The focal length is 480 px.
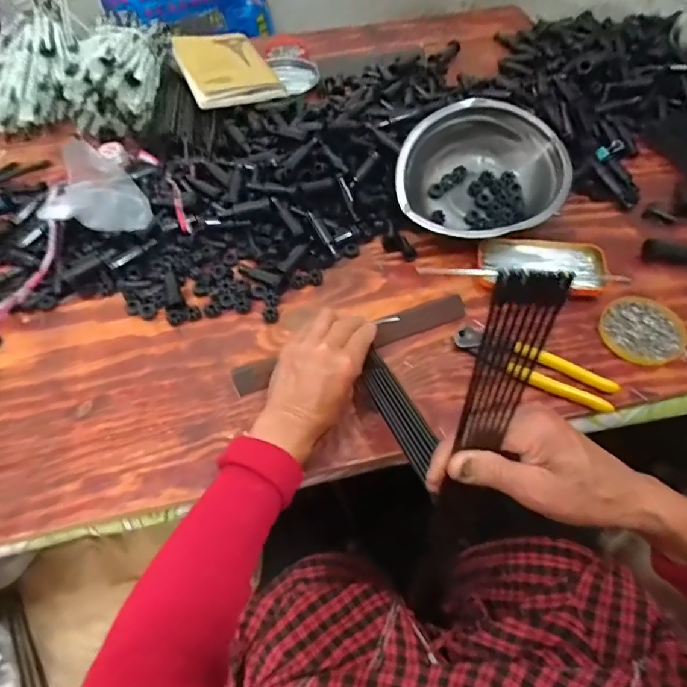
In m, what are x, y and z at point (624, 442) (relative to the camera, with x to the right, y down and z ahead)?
(0.497, 0.175, 0.850)

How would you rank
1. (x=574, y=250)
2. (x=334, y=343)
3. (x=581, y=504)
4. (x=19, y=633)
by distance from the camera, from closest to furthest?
(x=581, y=504) < (x=334, y=343) < (x=574, y=250) < (x=19, y=633)

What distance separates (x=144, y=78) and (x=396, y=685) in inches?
35.08

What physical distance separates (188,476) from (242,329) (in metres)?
0.172

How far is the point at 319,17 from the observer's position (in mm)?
1804

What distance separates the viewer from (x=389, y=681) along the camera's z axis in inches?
18.76

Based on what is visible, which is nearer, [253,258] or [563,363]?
[563,363]

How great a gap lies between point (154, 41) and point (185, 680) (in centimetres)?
97.7

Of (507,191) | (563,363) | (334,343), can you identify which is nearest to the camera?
(334,343)

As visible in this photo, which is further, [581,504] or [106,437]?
[106,437]

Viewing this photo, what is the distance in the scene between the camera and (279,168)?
2.150ft

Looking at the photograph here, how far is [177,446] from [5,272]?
1.166 feet

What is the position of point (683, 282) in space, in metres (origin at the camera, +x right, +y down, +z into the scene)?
(0.400, -0.072, 0.567)

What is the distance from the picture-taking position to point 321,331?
0.454 meters

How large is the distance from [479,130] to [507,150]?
0.152 ft

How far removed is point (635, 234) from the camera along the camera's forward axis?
581 mm

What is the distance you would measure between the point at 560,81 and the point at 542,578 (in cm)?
72.2

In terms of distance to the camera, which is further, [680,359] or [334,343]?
[680,359]

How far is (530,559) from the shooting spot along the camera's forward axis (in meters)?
0.548

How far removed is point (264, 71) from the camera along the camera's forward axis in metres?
0.852

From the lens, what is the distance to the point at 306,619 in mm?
515

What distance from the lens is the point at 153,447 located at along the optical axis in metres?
0.471

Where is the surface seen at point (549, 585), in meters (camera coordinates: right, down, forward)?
(0.219, 0.257, 0.511)
